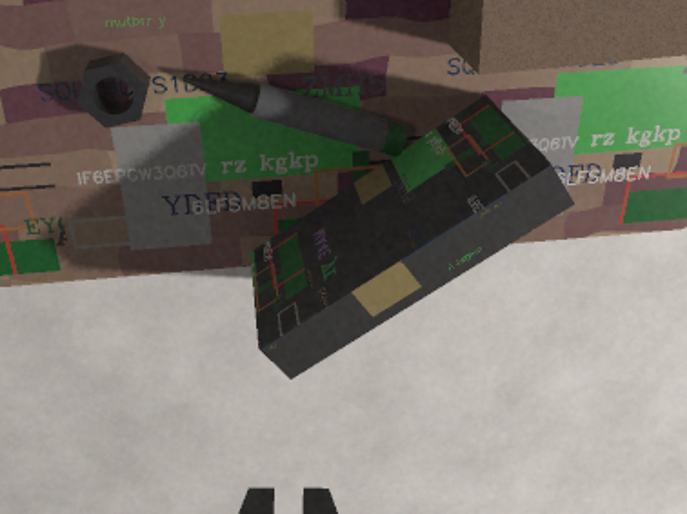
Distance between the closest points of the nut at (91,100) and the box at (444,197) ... 11cm
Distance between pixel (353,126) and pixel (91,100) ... 14cm
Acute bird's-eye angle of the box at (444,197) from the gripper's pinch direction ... 36°
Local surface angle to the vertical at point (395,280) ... 90°
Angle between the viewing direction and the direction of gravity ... 35°
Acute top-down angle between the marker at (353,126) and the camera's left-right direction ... 21°
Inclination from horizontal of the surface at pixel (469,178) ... 90°
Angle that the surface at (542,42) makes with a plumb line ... 90°
